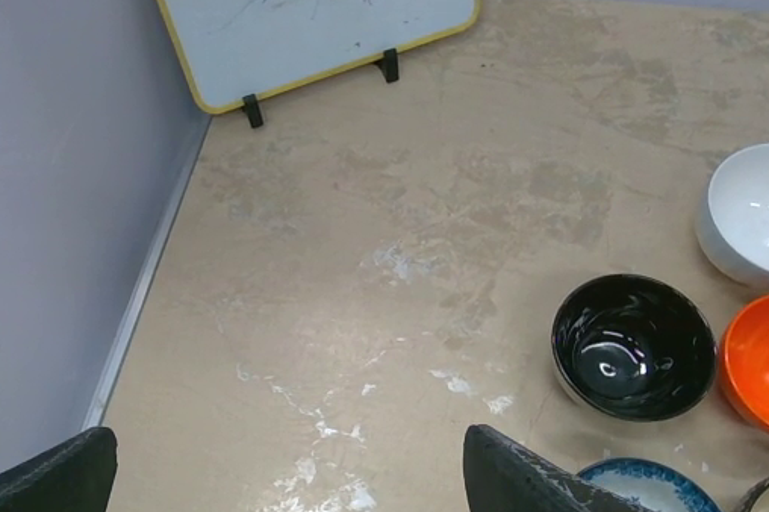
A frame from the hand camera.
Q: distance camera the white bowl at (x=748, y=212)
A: Roughly 475 millimetres.
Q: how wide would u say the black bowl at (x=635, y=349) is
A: The black bowl at (x=635, y=349): about 111 millimetres.
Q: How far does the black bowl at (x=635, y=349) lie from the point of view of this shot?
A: I'd say 454 millimetres.
